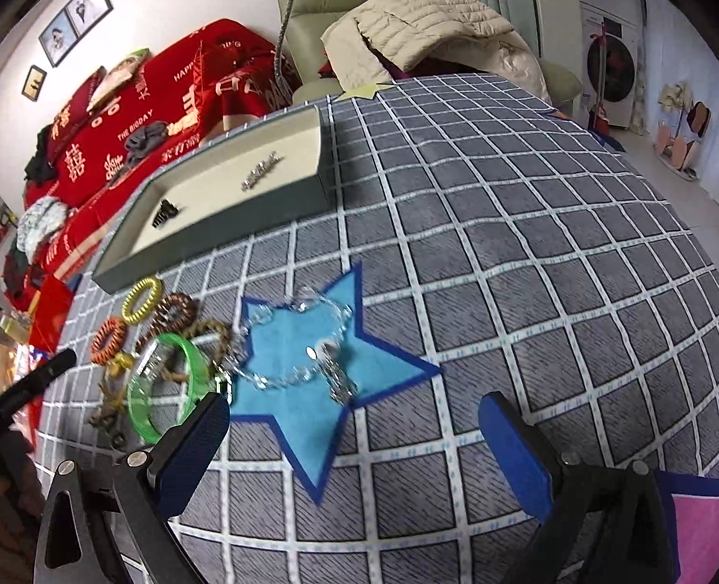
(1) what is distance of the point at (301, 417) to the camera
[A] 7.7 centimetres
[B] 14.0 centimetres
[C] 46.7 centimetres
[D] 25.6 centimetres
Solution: [B] 14.0 centimetres
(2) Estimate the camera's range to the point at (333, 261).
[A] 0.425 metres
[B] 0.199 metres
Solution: [B] 0.199 metres
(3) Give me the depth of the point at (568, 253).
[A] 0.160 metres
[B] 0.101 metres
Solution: [A] 0.160 metres
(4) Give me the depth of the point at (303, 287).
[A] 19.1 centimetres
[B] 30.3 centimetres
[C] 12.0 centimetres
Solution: [A] 19.1 centimetres
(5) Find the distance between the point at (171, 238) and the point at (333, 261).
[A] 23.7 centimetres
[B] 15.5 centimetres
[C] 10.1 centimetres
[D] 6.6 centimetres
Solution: [B] 15.5 centimetres
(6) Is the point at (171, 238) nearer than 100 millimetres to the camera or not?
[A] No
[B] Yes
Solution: [A] No
